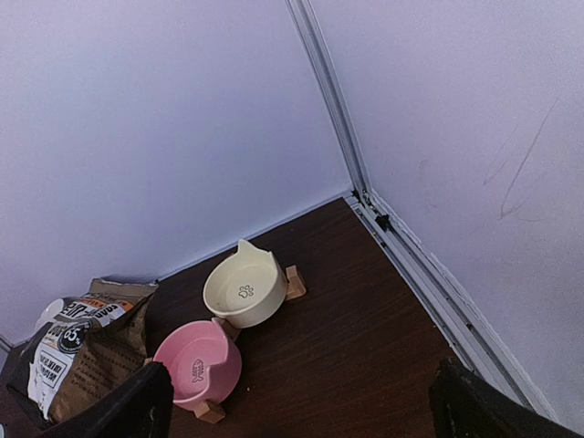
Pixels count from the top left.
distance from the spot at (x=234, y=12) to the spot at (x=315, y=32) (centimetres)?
14.3 cm
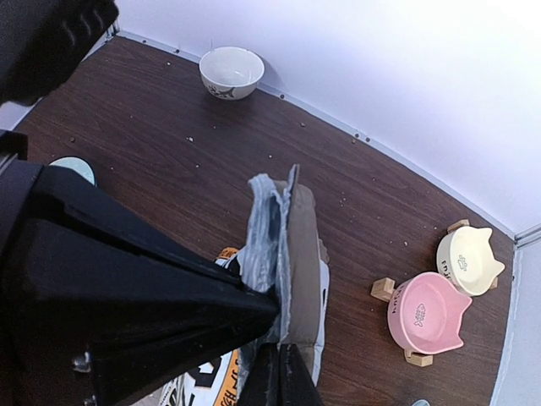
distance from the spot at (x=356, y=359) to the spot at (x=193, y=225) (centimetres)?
31.2 cm
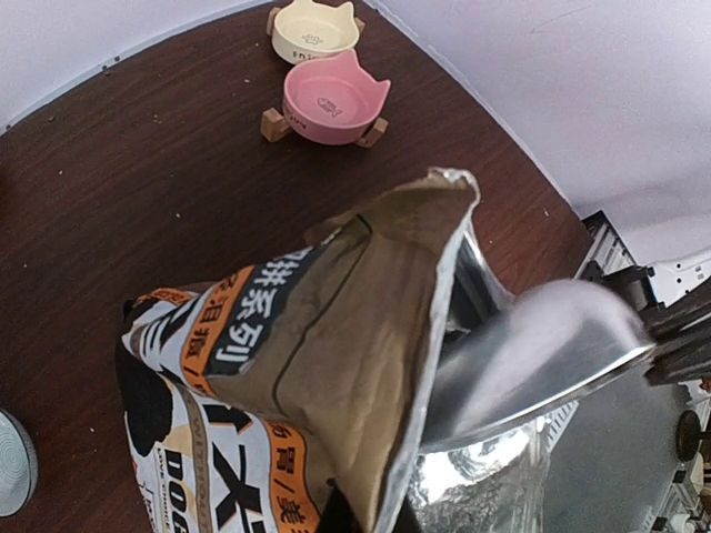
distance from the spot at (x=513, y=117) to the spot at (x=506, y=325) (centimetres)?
66.1 cm
